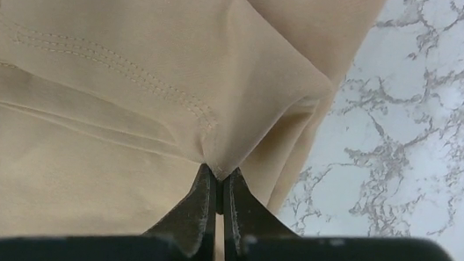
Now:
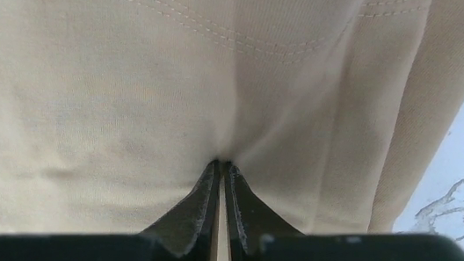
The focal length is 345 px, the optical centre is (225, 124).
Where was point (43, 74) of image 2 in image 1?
out of view
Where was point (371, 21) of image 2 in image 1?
out of view
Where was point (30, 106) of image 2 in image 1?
out of view
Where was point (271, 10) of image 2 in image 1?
out of view
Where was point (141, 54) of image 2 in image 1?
out of view
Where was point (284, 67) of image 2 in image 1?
out of view
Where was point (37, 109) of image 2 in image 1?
out of view
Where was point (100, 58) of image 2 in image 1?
out of view
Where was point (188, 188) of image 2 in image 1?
moved
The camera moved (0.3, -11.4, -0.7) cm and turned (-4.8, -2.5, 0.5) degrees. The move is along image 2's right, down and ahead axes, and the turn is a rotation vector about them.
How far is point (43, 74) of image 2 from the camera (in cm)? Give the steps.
Match in image 1: out of view, so can't triangulate
Depth by eye ≈ 12.7 cm
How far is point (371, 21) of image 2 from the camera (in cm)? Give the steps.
Match in image 1: out of view, so can't triangulate
Depth by eye ≈ 12.1 cm
